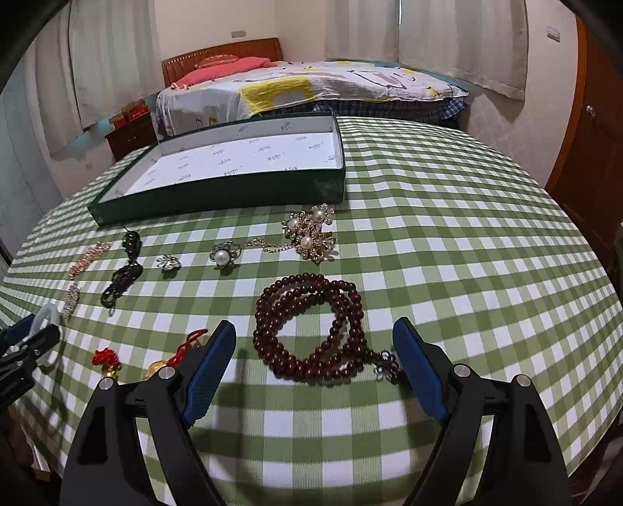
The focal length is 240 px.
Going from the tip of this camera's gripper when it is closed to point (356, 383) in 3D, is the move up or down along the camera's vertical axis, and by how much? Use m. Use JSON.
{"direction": "down", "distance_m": 0.027}

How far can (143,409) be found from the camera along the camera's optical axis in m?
0.051

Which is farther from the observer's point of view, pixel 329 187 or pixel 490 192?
pixel 490 192

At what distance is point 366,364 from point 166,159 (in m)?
0.437

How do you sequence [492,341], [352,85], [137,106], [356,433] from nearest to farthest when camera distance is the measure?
1. [356,433]
2. [492,341]
3. [352,85]
4. [137,106]

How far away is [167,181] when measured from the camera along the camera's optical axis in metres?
0.274

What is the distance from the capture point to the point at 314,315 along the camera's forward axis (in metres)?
0.140

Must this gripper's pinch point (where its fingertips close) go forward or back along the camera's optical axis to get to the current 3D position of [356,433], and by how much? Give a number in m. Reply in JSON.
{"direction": "back", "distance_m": 0.036}

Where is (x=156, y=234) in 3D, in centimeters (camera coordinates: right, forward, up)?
(-15.8, 20.0, 2.6)

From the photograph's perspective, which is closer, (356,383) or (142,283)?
(356,383)

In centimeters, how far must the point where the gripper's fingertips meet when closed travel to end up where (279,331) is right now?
2.2

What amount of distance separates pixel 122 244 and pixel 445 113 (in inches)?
58.70

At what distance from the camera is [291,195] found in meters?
0.204

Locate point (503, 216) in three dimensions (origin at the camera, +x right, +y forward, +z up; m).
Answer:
(0.206, 0.197, 0.048)

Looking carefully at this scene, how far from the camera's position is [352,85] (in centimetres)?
62.4

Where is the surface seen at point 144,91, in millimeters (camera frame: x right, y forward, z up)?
(-1596, 1369, 1589)

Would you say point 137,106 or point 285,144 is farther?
point 137,106

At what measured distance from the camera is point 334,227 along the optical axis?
19.1 cm

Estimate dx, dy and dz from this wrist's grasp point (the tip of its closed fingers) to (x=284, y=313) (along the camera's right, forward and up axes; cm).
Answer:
(-1.9, 0.8, 0.6)

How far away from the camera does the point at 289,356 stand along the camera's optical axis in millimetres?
118

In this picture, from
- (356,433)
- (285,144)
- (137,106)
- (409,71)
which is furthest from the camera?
(137,106)

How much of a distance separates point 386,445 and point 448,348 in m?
0.066

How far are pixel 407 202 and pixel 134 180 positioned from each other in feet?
1.308

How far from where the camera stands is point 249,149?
0.312 metres

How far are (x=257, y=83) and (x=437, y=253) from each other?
62.6 cm

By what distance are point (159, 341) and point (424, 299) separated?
0.176 m

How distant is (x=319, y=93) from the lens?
572 millimetres
